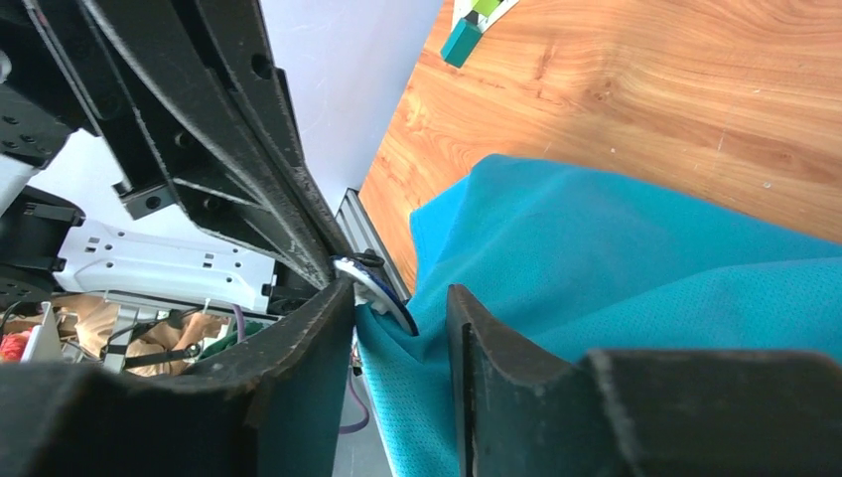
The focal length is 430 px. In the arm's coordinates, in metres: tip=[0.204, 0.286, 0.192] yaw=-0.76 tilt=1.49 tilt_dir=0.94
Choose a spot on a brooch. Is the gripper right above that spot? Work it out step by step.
Brooch: at (382, 293)
Spot straight below the gripper: (680, 359)
Gap right in the image: about 0.003 m
Gap up in the image: about -0.005 m (measured parallel to the ground, though from here the point appears above the landing spot)
Image right, in the arm's axes = (cos(yaw), sin(yaw)) = (cos(-0.76), sin(-0.76)) = (0.725, -0.689)
Image up, in the arm's axes = (-sin(yaw), cos(yaw)) = (0.689, 0.725)
Move = gap right * image right + gap up * image up = 0.003 * (0.725, -0.689) + (-0.005) * (0.689, 0.725) = (-0.001, -0.006) m
New position = tip + move = (0.204, 0.286) + (-0.001, -0.006) = (0.203, 0.280) m
Distance to move = sqrt((-0.001)^2 + (-0.006)^2) = 0.006 m
Lined up (within 0.02 m)? 0.006 < 0.02, so yes
